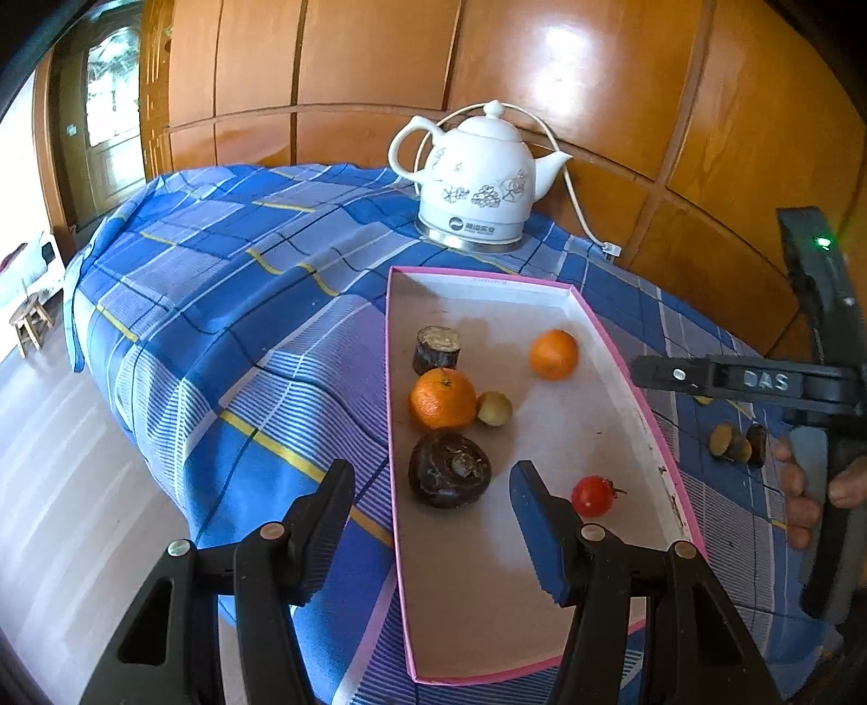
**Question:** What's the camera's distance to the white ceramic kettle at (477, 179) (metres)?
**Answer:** 0.330 m

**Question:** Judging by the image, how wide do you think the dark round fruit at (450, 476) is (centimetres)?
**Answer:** 4.5 cm

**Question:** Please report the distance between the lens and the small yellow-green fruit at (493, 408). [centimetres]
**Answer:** 20.3 cm

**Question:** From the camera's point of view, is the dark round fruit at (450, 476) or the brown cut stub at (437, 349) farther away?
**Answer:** the brown cut stub

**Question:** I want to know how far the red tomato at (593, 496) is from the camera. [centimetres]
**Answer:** 16.7 cm

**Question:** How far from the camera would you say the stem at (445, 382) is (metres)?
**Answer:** 0.190 m

